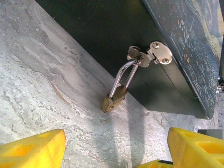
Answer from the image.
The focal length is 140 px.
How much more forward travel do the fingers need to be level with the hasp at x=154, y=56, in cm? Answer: 3.5 cm.
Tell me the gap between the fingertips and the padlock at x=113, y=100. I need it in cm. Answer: 4.9 cm.
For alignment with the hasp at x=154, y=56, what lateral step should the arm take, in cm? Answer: Right: 2.9 cm.
